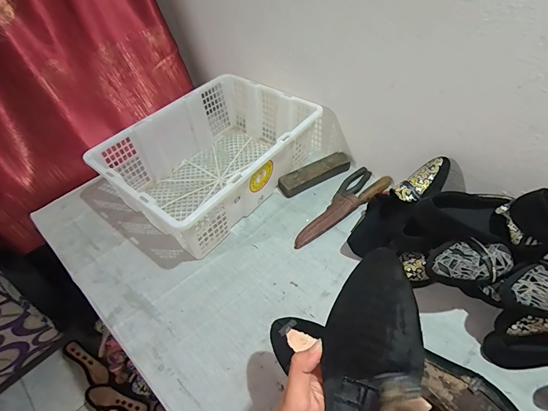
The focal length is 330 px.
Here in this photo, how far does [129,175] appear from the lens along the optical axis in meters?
0.849

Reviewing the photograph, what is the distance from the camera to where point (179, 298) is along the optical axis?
0.665 meters

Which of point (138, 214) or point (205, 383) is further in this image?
point (138, 214)

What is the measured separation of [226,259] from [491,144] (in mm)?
566

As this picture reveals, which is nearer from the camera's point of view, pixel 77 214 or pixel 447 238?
pixel 447 238

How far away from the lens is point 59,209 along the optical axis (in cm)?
84.1

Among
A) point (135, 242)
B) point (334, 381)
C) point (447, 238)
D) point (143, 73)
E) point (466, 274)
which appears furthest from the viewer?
point (143, 73)

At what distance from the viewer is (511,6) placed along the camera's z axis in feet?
1.555

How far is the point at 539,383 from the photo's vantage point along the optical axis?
20.87 inches

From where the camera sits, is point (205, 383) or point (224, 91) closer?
point (205, 383)

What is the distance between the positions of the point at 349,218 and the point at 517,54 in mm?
425

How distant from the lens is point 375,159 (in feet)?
2.744

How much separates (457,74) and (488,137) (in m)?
0.130

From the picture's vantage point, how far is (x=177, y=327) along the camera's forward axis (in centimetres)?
62.2

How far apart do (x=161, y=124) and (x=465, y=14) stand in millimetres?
688

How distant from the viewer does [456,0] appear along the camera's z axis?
1.681ft

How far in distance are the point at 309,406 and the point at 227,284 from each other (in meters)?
0.444

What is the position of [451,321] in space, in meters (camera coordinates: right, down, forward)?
(0.324, 0.211, 0.606)

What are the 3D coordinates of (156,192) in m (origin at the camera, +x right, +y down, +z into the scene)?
(-0.310, -0.035, 0.866)

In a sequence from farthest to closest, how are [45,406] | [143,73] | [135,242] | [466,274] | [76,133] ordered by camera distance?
[45,406] > [143,73] > [76,133] > [135,242] > [466,274]

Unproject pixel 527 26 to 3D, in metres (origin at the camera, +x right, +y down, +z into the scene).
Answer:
(0.360, -0.254, 0.474)

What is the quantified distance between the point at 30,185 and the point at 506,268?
43.12 inches

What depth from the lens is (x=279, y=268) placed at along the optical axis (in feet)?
2.315
